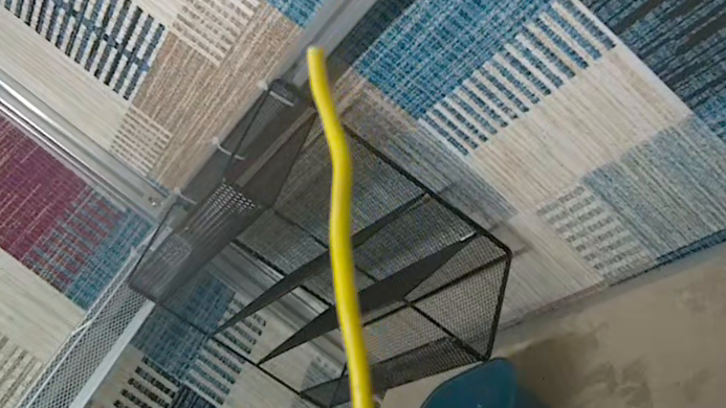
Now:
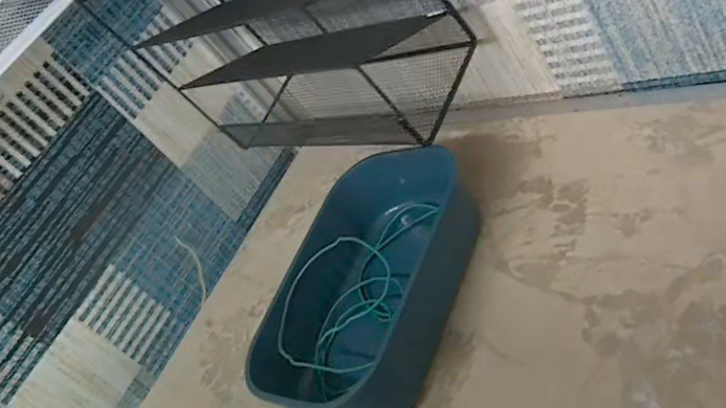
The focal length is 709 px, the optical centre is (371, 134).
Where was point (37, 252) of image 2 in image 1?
out of view
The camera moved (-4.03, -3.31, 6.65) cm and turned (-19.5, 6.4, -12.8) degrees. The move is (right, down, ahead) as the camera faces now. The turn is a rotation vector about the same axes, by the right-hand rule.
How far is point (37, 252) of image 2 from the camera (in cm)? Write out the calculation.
Same point in image 1: out of view, so can't triangulate
Estimated depth ≈ 81.6 cm
